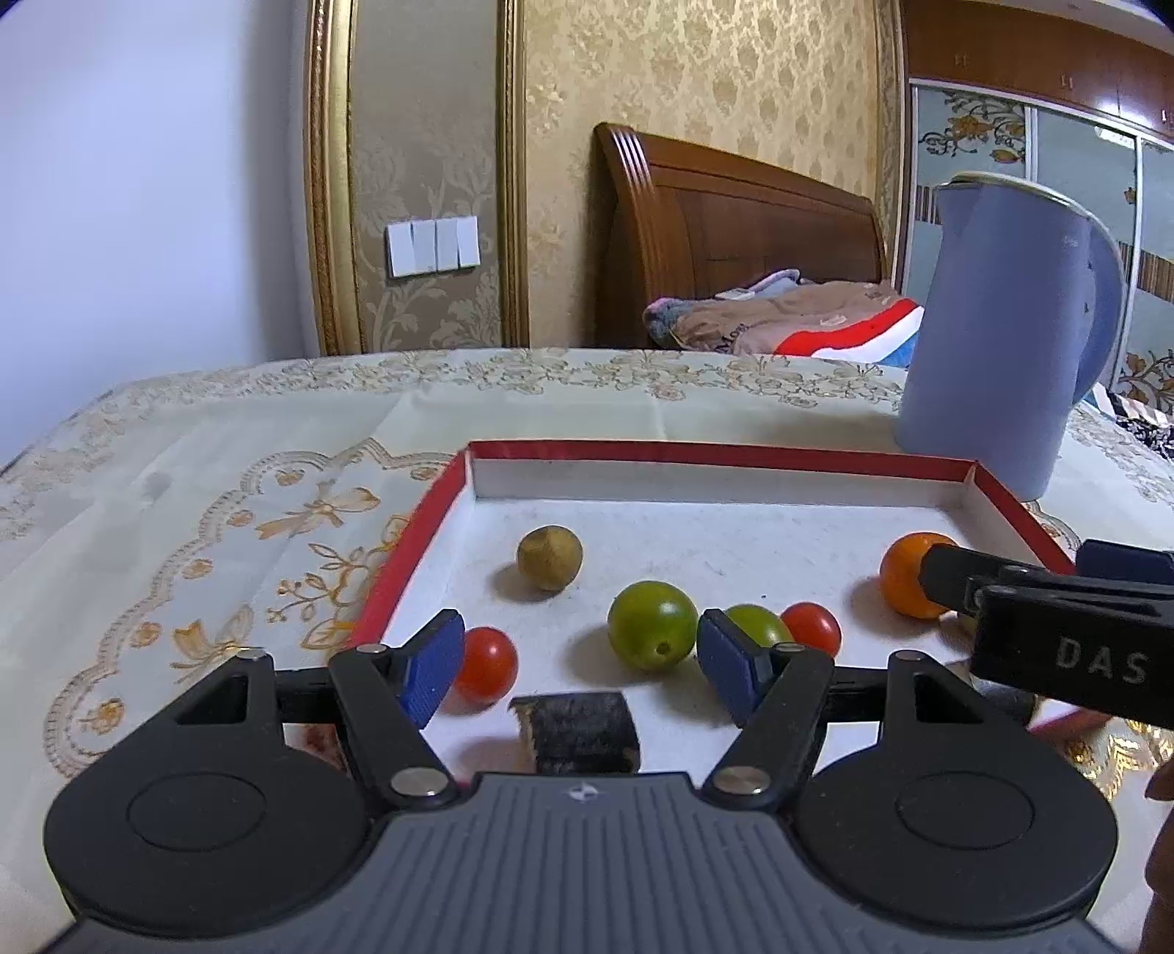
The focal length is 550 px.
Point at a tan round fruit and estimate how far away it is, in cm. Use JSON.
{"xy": [549, 559], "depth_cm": 23.0}
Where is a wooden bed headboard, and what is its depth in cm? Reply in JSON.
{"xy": [719, 212], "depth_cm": 126.3}
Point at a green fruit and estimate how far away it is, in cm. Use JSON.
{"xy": [651, 624], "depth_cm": 18.8}
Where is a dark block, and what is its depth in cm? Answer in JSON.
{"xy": [575, 729], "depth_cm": 14.2}
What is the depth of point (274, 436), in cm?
39.0
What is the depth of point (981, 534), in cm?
26.9
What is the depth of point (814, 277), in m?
1.672
